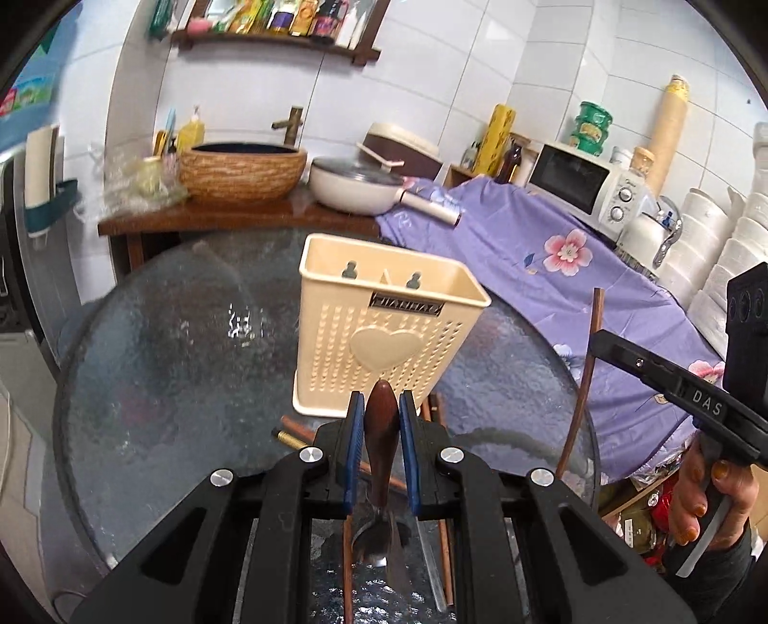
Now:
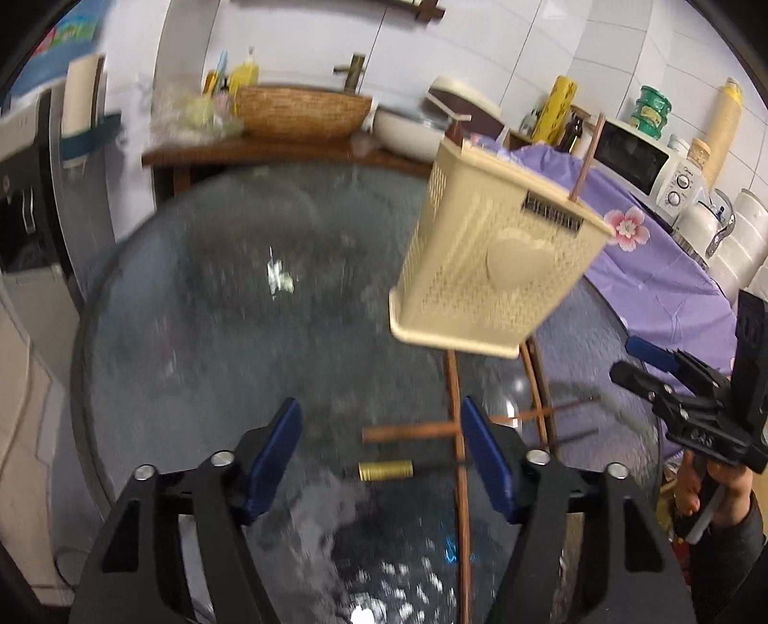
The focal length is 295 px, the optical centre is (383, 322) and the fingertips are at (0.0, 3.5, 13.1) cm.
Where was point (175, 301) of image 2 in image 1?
[137, 369]
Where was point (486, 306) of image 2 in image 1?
[367, 384]
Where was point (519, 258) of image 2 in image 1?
[383, 344]
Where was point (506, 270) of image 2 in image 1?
[374, 355]
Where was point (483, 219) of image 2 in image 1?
[336, 320]
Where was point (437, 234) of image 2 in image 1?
[303, 335]
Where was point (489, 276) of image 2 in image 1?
[359, 362]
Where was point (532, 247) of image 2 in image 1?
[393, 334]
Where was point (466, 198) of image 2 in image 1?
[317, 307]
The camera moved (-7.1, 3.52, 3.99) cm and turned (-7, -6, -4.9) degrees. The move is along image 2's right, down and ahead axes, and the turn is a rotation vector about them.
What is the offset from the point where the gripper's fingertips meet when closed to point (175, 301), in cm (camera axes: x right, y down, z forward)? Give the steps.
Same point in image 1: (137, 369)
Lens distortion: too large to triangulate
Estimated depth ~ 21.1 cm
Right of the camera ~ -18.1 cm
Down from the camera ~ -1.9 cm
Offset = (right, down, depth) - fingertips = (-18.1, -1.9, 21.1) - (0.0, 3.5, 13.1) = (-18.1, -5.4, 8.0) cm
Is that point where the fingertips would close? no
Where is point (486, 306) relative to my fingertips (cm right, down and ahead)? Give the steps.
Same point in image 1: (367, 384)
Lens distortion: small
With the camera's turn undone = (367, 384) rotated by (7, 6, 4.9) degrees = (394, 347)
Parallax in x = 394 - 486 = -92 px
Pixels from centre = 394 - 383 = 11 px
Depth = (focal length * move right - pixels from centre * move ahead) / parallax = (295 * (-7.1) - 11 * 3.99) / (-92) = (-2094.5 - 43.89) / (-92) = -2138.39 / (-92) = 23.2 cm
Right of the camera ~ 8.5 cm
Down from the camera ~ -1.3 cm
Offset = (right, down, depth) - fingertips = (8.5, -1.3, 23.2) - (0.0, 3.5, 13.1) = (8.5, -4.8, 10.1) cm
Is that point where the fingertips would close? no
